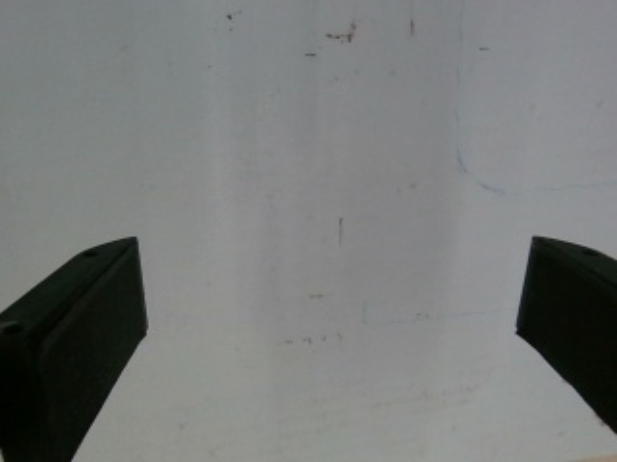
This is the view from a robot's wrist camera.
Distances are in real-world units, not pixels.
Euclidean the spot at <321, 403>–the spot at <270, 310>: 6.9cm
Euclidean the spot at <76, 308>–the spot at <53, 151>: 16.0cm
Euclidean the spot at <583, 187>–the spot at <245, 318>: 20.4cm
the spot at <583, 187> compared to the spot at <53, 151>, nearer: the spot at <53, 151>
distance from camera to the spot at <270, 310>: 23.2cm
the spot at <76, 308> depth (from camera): 6.8cm
